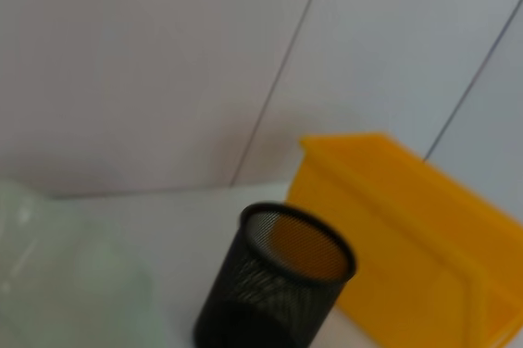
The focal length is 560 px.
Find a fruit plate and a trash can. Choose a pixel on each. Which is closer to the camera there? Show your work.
Fruit plate: at (58, 305), depth ~ 39.0 cm
Trash can: at (429, 259), depth ~ 47.4 cm
Depths: 39.0 < 47.4
Closer: fruit plate
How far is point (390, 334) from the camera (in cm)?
50.4
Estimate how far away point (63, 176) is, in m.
0.458
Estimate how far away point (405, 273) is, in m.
0.486
